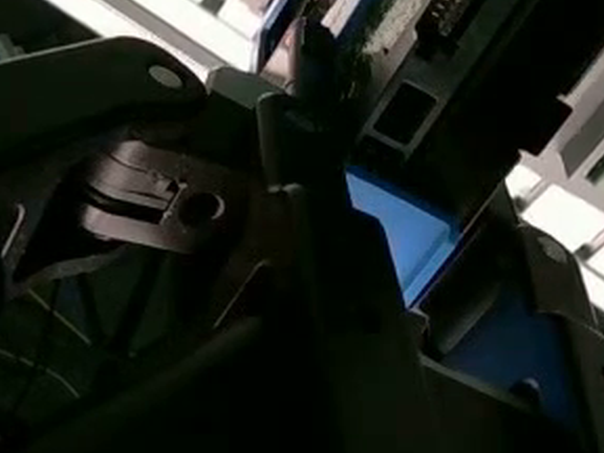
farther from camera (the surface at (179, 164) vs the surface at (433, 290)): The surface at (433, 290)
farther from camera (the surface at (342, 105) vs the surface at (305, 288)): The surface at (342, 105)
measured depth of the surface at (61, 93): 9.8 cm
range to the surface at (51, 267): 10.3 cm
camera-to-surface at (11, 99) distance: 9.3 cm
